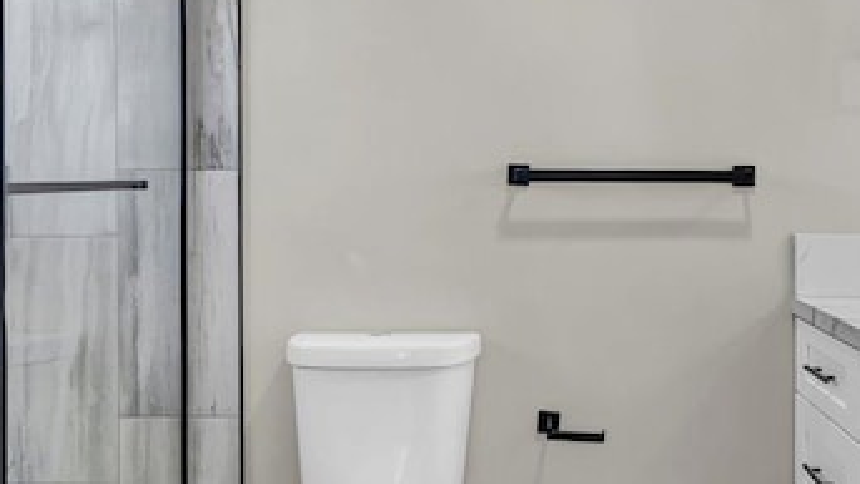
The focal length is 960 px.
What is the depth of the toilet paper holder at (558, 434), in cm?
221.7
